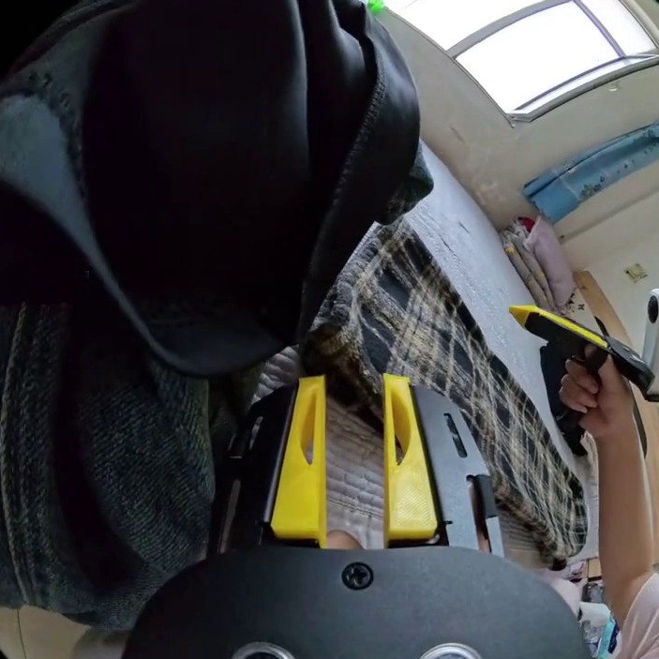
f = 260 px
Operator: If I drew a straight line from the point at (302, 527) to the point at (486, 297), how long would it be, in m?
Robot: ~0.819 meters
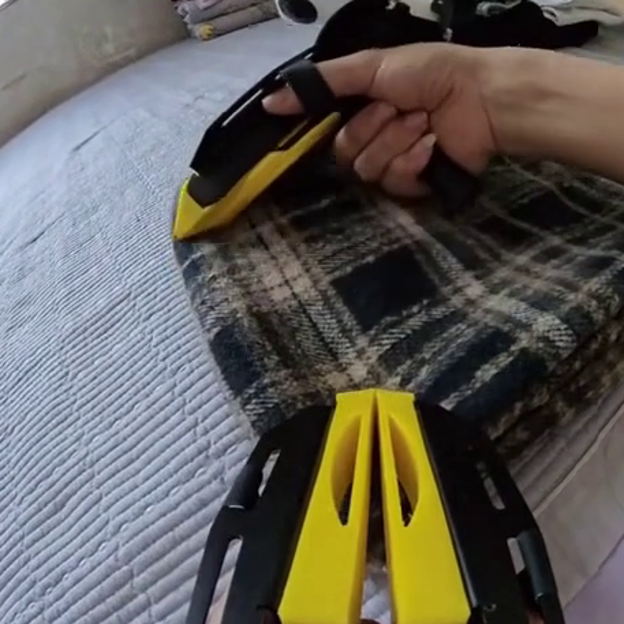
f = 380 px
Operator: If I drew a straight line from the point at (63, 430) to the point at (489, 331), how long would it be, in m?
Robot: ~0.301 meters
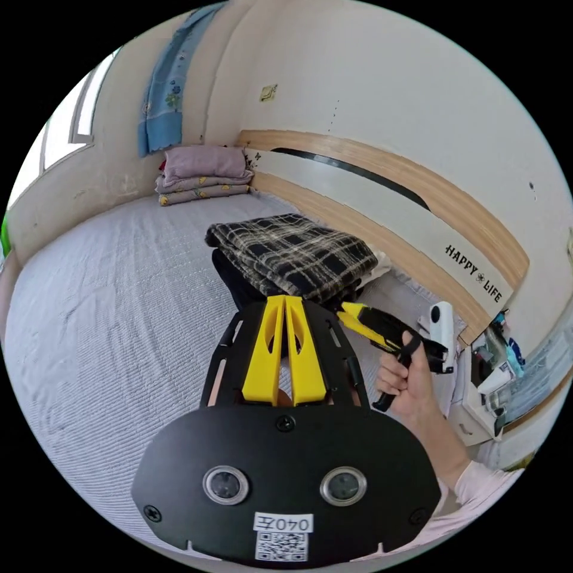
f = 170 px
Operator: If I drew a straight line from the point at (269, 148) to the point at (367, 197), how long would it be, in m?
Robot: ~0.891 meters
